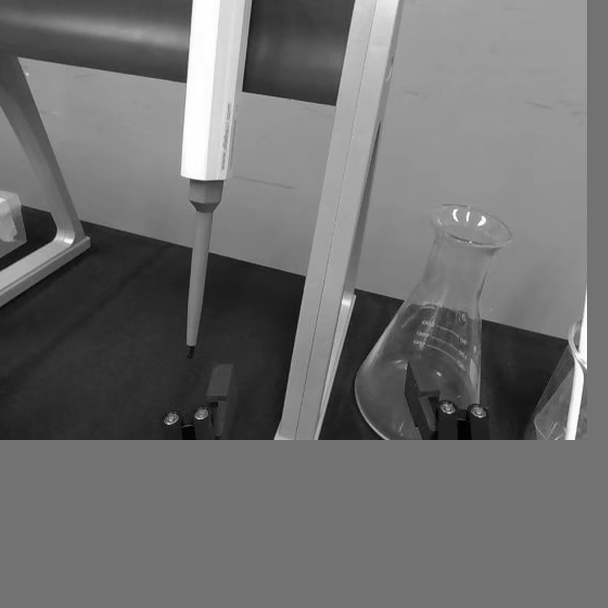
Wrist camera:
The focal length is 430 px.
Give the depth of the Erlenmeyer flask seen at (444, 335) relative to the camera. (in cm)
23.4 cm.

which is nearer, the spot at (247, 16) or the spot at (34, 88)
The spot at (247, 16).

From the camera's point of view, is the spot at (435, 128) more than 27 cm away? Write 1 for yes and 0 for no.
1

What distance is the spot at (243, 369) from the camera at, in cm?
32.4 cm.

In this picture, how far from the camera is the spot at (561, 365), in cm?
25.6 cm.

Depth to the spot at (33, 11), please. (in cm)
24.9 cm.

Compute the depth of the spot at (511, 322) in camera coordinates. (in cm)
66.2 cm.

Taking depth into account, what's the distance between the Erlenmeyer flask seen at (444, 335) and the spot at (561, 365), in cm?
8.7 cm.

